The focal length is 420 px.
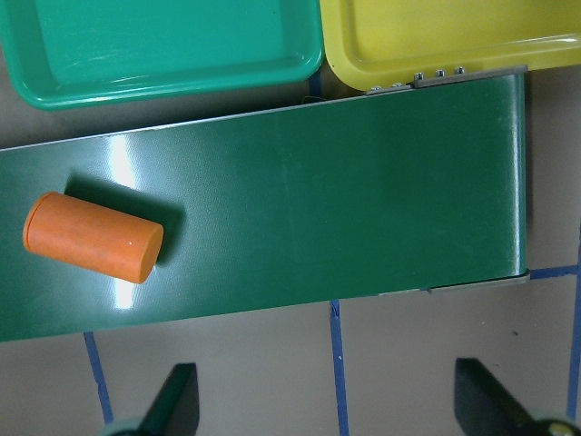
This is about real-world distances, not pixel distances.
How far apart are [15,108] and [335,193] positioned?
28.6cm

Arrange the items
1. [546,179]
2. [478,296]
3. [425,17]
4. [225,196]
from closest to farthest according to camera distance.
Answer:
[225,196], [425,17], [546,179], [478,296]

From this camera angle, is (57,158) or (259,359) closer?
(57,158)

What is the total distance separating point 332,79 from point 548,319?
1.024ft

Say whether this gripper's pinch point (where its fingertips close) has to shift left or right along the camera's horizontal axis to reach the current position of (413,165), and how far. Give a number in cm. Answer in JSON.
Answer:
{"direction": "right", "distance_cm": 7.6}

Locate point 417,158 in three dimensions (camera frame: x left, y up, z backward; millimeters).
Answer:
(-90, 43, -306)

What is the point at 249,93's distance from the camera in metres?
0.360

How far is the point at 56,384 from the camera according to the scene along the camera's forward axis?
43.3 cm

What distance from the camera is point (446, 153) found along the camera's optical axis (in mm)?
305

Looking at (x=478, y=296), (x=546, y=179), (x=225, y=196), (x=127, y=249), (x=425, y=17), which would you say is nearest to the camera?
(x=127, y=249)

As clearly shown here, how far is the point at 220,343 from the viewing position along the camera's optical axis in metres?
0.420

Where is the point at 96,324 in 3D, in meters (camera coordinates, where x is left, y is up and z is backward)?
(0.156, -0.085, -0.337)

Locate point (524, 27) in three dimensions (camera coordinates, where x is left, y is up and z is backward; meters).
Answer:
(-0.191, 0.157, -0.345)

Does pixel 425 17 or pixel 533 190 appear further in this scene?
pixel 533 190

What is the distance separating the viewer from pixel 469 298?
1.336 ft

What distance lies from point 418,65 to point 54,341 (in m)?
0.425

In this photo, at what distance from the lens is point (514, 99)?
0.969 feet

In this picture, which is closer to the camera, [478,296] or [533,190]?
[533,190]

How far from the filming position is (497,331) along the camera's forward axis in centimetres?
41.6

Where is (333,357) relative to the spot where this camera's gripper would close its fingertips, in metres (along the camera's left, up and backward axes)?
(-0.030, -0.082, -0.264)

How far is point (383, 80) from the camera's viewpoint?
0.329 meters

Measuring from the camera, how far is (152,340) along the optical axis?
0.419 meters

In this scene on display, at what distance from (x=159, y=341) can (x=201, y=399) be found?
0.250 ft

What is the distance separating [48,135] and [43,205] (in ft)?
0.357

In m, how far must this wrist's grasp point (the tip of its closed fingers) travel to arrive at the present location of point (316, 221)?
0.166

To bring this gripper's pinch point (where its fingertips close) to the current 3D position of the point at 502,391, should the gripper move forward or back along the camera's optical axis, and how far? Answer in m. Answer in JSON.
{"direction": "back", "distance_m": 0.039}

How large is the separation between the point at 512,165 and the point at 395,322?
18.7 centimetres
